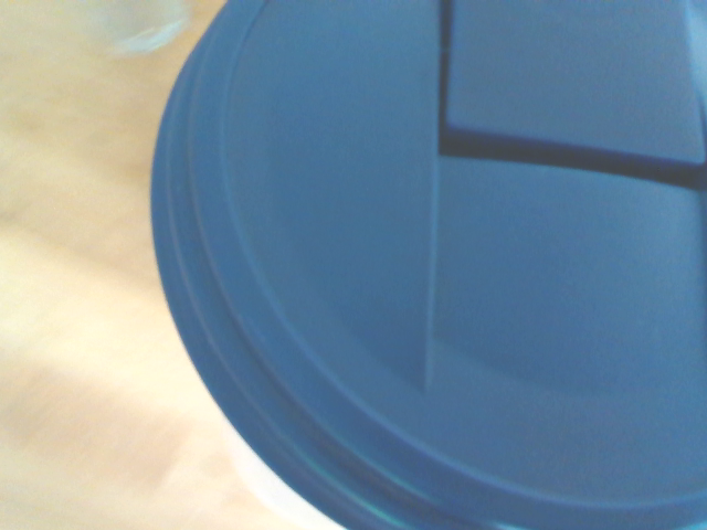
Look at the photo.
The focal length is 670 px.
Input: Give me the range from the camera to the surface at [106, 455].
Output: 372 mm.
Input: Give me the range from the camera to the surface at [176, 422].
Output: 381 mm.
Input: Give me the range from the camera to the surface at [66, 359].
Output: 378 mm.
